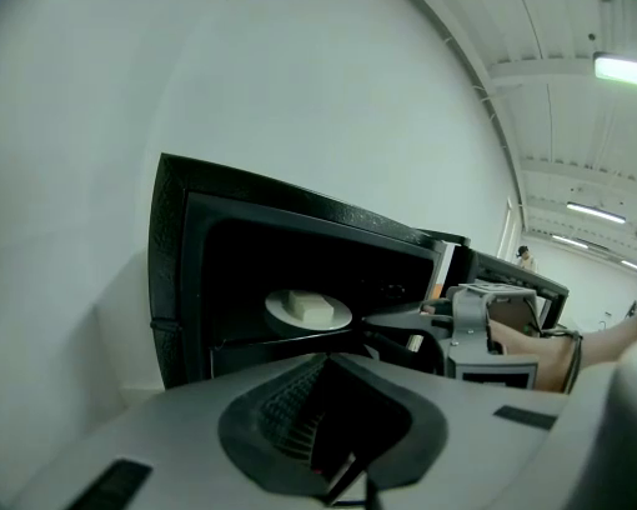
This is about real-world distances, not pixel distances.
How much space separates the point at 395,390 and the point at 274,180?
137 mm

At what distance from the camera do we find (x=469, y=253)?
233mm

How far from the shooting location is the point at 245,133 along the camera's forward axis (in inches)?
19.17

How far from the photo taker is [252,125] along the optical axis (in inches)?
19.34

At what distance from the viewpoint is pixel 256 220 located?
0.126 meters

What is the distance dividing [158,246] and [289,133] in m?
0.595

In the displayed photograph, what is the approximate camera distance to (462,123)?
3.482 ft

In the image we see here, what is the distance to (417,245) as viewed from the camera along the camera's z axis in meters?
0.234

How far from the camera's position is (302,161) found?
1.959ft

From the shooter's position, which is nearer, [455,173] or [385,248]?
[385,248]

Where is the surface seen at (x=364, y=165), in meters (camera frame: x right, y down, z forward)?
(0.183, -0.367, 0.718)

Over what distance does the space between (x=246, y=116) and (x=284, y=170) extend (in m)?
0.200

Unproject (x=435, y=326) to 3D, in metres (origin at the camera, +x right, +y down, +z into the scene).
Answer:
(0.114, 0.070, 0.158)

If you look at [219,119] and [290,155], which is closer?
[219,119]

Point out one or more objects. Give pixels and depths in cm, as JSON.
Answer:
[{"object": "white plate", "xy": [277, 308], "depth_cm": 28.6}, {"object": "pale block", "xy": [320, 308], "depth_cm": 29.6}]

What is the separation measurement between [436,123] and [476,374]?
134.9cm

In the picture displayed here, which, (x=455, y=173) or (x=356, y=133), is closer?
(x=356, y=133)

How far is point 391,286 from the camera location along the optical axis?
31.4cm
